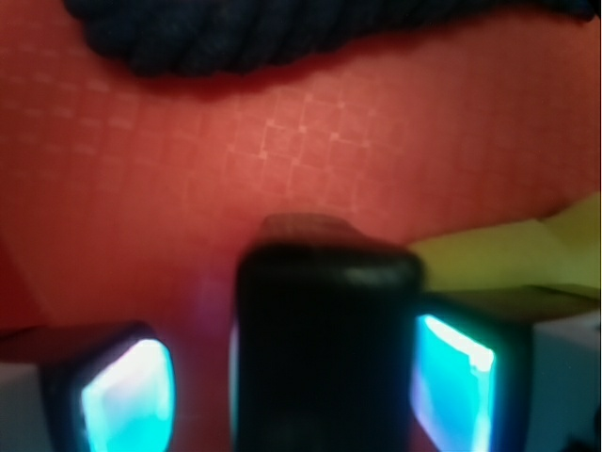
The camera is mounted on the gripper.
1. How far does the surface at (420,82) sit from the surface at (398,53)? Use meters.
0.009 m
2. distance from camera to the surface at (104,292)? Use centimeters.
7.7 cm
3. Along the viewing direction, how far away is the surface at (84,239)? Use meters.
0.076 m
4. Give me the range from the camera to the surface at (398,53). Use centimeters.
7.7 cm
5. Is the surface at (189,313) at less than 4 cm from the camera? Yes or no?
no
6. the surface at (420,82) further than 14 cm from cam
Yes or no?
no
